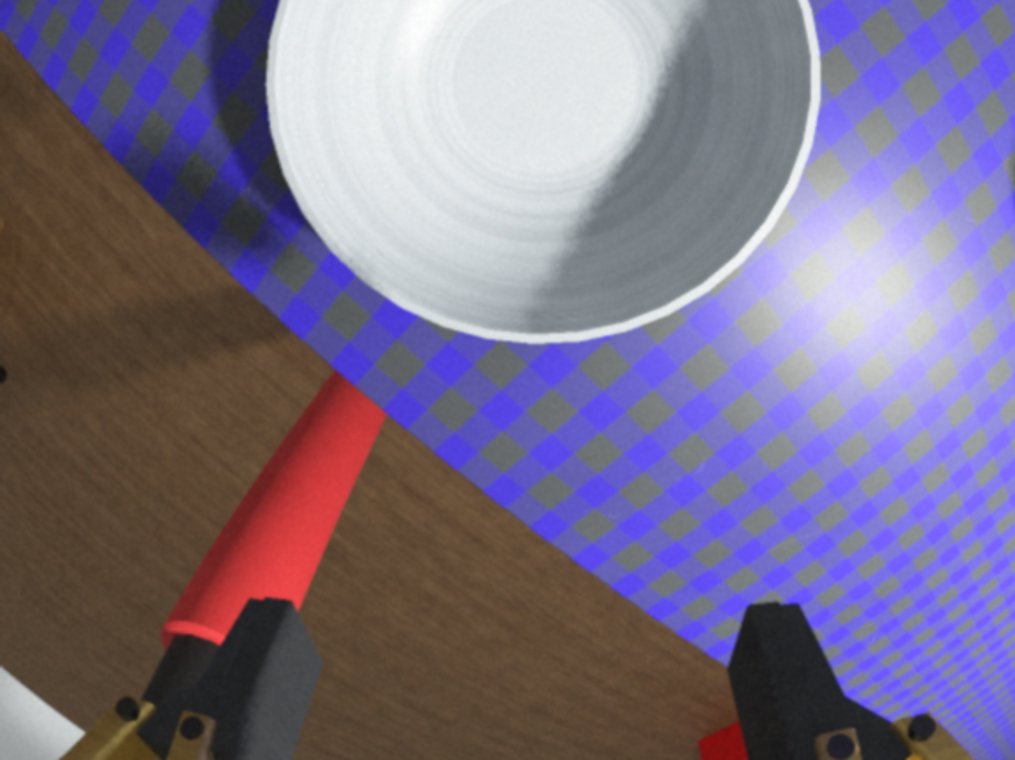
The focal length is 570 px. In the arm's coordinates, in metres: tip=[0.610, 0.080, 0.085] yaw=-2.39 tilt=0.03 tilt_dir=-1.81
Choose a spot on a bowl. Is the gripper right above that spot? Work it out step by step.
Bowl: at (543, 130)
Spot straight below the gripper: (533, 335)
Error right in the image ≈ 0.006 m
Error up in the image ≈ 0.086 m
Image right, in the arm's axes = (cos(yaw), sin(yaw)) = (cos(-2.39), sin(-2.39)) = (-0.731, -0.683)
Image up, in the arm's axes = (-sin(yaw), cos(yaw)) = (0.683, -0.731)
Move = error right · image right + error up · image up = 0.006 · (-0.731, -0.683) + 0.086 · (0.683, -0.731) = (0.054, -0.067) m
New position = tip + move = (0.610, 0.080) + (0.054, -0.067) = (0.664, 0.013) m
Distance to move = √(0.054² + (-0.067)²) = 0.086 m
Lined up (within 0.02 m)? 0.086 ≥ 0.02, so no
